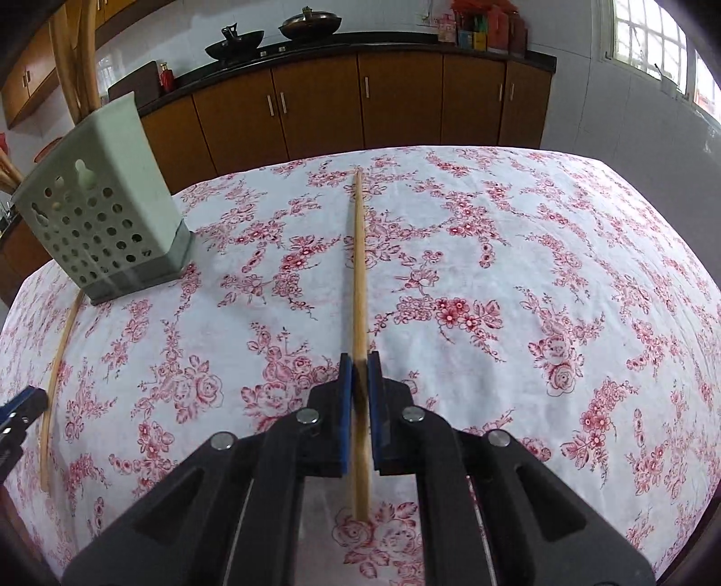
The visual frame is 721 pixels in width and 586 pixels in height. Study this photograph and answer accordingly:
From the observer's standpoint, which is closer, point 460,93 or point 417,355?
point 417,355

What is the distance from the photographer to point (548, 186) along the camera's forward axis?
0.779 feet

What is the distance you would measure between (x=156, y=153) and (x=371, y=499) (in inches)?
59.43

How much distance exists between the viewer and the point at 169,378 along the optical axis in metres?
0.126

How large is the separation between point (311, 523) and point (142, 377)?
0.421ft

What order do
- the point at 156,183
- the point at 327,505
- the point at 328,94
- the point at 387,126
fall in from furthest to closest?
the point at 387,126 → the point at 328,94 → the point at 156,183 → the point at 327,505

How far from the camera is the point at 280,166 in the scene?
0.276 m

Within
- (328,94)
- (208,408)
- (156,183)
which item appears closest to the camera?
(208,408)

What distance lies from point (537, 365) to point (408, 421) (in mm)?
89

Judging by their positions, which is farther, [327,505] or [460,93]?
[460,93]

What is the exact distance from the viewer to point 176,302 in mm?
162

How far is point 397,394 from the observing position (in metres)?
0.092

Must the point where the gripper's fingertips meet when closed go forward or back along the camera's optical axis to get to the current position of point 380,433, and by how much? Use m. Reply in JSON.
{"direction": "back", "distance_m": 0.055}

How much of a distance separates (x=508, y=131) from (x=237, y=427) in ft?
5.710

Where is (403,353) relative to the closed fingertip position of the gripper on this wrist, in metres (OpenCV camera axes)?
(0.020, -0.008, 0.002)

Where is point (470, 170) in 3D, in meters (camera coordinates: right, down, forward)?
(0.116, -0.130, 0.253)

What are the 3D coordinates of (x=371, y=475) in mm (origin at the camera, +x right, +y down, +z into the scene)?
(5, 75, 96)

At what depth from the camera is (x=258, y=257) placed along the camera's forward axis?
0.602ft

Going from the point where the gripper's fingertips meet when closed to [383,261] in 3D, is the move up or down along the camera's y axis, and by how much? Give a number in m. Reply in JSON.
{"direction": "up", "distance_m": 0.057}

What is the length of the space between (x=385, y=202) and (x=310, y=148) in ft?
3.834

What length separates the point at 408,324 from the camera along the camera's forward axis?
5.59 inches

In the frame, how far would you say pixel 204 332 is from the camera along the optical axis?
0.479ft

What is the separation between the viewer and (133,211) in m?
0.128

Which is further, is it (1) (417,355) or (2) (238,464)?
(1) (417,355)

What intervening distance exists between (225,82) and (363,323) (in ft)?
4.176

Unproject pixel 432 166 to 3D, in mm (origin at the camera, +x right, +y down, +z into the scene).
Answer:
(76, -132, 259)

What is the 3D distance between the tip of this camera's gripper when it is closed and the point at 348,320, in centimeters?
2.9
